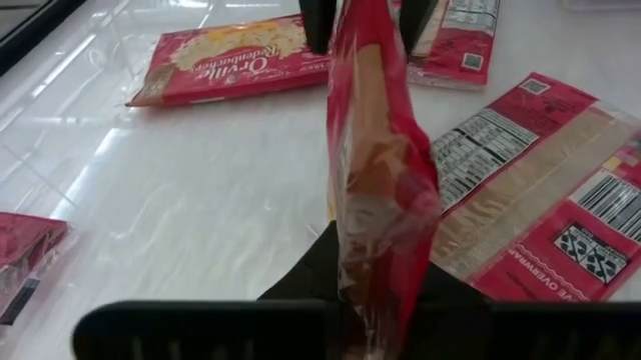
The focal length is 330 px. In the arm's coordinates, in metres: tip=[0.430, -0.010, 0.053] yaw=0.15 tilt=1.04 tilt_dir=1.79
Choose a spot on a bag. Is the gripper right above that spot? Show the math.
Bag: pixel (376, 170)
Spot straight below the gripper: (353, 239)
Offset right in the picture ≈ 0.005 m
Offset up in the picture ≈ -0.019 m (as if seen from straight overhead; perspective puts the point's pixel above the landing spot)
Picture right, in the arm's axes = (cos(yaw), sin(yaw)) = (cos(0.15), sin(0.15)) = (0.989, 0.149)
Picture up, in the arm's axes = (-sin(yaw), cos(yaw)) = (-0.149, 0.989)
Move = offset right · picture right + offset up · picture up = 0.005 · (0.989, 0.149) + (-0.019) · (-0.149, 0.989) = (0.008, -0.018) m
Goal = tip + move = (0.430, -0.010) + (0.008, -0.018) = (0.438, -0.028) m
Distance to move = √(0.008² + (-0.018)²) = 0.01970 m
Lined up (within 0.02 m)? 0.01970 < 0.02, so yes
